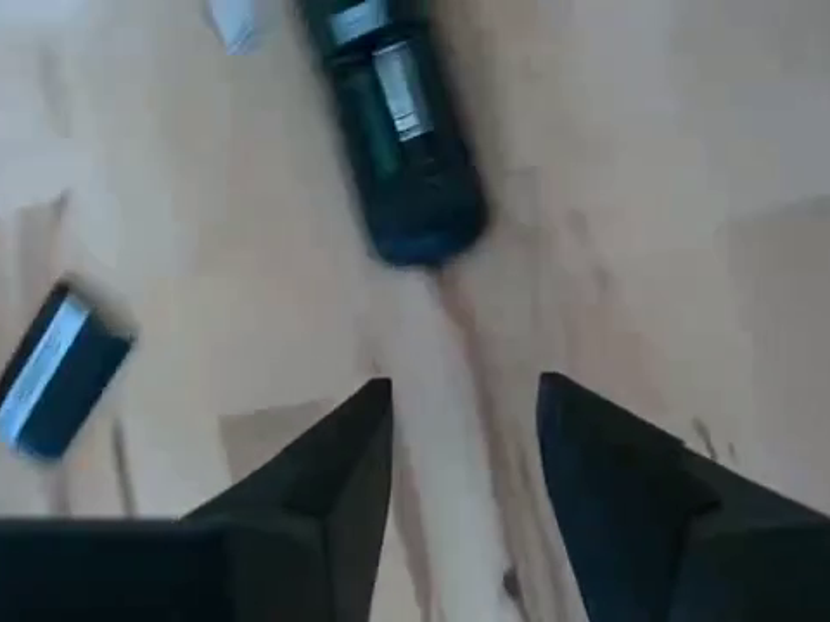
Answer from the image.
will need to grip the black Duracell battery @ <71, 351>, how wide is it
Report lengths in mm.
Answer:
Roughly 36 mm.
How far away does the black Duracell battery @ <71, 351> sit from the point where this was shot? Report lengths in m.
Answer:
Estimated at 0.208 m.
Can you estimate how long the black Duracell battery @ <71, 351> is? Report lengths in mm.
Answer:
Somewhere around 61 mm.
